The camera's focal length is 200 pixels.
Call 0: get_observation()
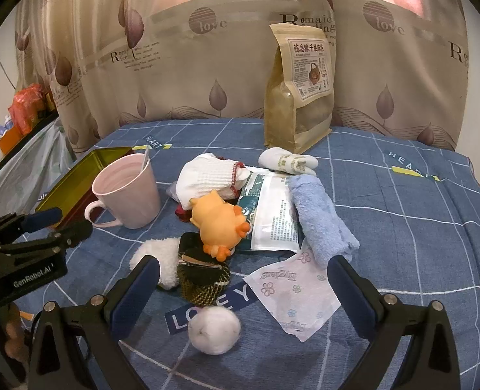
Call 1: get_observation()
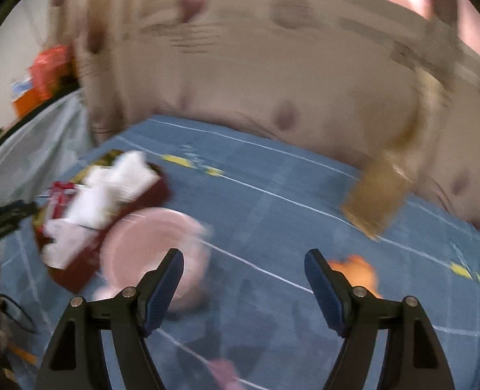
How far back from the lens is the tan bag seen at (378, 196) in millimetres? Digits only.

219

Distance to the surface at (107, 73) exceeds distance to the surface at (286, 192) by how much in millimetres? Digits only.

173

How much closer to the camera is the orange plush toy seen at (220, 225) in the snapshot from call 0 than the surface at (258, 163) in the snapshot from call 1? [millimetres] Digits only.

187

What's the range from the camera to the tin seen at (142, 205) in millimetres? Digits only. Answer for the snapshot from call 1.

258

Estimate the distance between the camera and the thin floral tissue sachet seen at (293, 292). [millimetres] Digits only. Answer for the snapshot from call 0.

159

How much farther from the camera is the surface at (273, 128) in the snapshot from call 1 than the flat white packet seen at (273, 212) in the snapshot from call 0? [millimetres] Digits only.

211

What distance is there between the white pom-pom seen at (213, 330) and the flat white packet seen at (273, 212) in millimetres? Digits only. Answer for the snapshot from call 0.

138

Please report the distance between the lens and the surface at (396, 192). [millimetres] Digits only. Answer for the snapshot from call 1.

191

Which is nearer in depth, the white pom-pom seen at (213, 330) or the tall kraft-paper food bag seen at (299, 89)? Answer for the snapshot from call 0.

white pom-pom

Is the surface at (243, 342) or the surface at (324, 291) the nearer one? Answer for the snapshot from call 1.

surface at (324, 291)

